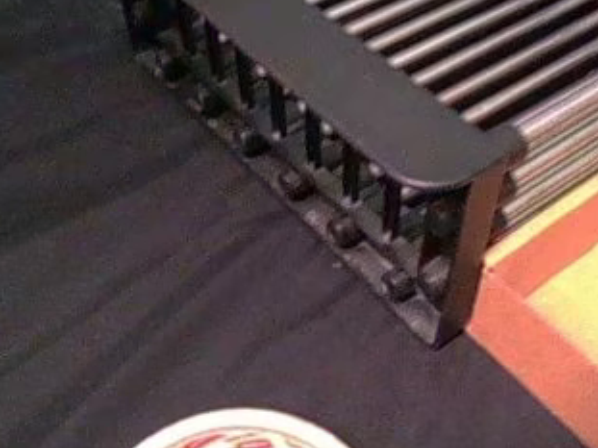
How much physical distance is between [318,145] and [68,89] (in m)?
0.140

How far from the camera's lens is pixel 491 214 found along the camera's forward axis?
0.218 m

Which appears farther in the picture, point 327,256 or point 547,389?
point 327,256

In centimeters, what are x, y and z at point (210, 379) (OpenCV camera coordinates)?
(-3.0, 5.3, 25.6)

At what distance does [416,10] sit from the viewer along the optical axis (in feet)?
1.284

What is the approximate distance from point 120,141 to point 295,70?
0.136m

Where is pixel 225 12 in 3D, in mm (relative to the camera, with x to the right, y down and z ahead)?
(-22, -65, 249)

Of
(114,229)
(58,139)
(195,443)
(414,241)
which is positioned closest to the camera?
(195,443)

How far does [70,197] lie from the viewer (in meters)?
0.319

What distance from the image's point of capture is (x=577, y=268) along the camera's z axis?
0.277 meters

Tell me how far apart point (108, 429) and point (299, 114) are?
0.148m

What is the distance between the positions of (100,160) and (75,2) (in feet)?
0.406

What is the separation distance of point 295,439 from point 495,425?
0.215 ft

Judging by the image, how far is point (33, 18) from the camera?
409mm

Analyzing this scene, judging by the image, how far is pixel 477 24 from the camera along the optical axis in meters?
0.374

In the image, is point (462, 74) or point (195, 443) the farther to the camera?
point (462, 74)

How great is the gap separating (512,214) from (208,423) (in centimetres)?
11.8

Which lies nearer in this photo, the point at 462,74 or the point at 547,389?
the point at 547,389

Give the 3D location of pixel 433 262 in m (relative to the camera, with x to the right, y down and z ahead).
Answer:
(0.044, 0.013, 0.245)

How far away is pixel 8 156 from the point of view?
1.111ft

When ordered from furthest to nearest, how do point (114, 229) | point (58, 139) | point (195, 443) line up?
point (58, 139), point (114, 229), point (195, 443)

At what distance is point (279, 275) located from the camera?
285 millimetres

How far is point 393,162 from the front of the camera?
201 millimetres
